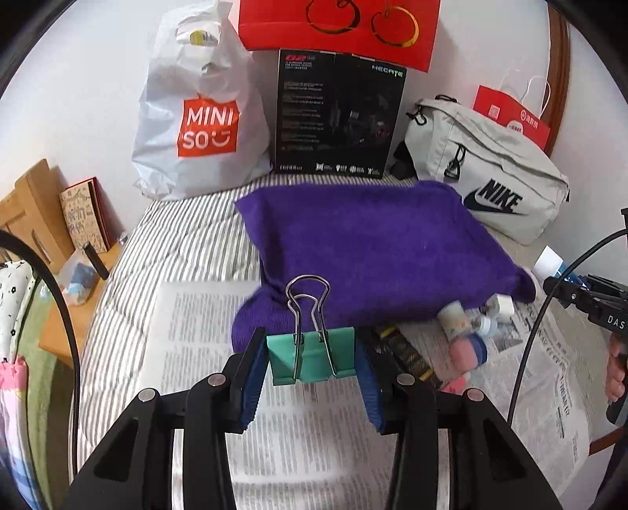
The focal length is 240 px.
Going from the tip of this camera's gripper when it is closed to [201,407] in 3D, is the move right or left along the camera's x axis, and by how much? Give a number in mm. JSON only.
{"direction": "left", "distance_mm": 32}

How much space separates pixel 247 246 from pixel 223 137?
156 mm

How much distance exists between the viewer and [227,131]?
26.7 cm

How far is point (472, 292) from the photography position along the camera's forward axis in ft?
0.70

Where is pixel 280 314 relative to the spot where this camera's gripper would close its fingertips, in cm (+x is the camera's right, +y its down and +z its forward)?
(-2.3, -0.3, 5.0)

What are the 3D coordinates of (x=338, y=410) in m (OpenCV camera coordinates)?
(0.022, 0.109, 0.167)

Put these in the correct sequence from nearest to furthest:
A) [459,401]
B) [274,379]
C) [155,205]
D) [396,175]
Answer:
1. [459,401]
2. [274,379]
3. [155,205]
4. [396,175]

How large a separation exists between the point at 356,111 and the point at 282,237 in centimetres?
25.5

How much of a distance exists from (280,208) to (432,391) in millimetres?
287

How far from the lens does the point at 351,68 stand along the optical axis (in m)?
0.27

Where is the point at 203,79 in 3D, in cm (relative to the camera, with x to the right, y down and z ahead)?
(-12.3, -22.2, 19.0)

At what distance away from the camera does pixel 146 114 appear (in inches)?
9.16

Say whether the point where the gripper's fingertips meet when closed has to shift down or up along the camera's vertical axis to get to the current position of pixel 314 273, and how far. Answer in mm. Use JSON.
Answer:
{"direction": "up", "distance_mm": 33}

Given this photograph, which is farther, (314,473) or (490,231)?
(490,231)

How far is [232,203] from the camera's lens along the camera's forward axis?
34.8cm

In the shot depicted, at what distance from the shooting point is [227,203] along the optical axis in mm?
345

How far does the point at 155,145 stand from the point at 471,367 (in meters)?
0.48

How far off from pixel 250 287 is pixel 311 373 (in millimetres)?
152

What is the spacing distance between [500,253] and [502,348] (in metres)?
0.14

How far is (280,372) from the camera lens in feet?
0.35

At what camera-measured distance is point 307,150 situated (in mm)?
383

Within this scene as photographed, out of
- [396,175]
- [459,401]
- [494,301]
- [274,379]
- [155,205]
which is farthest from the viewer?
[396,175]

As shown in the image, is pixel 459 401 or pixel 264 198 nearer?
pixel 459 401

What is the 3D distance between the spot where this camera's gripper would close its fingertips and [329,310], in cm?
6.0

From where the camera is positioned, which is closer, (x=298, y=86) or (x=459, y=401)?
(x=459, y=401)

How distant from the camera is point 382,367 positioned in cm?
8.0

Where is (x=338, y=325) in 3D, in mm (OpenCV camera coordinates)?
(23, 43, 193)
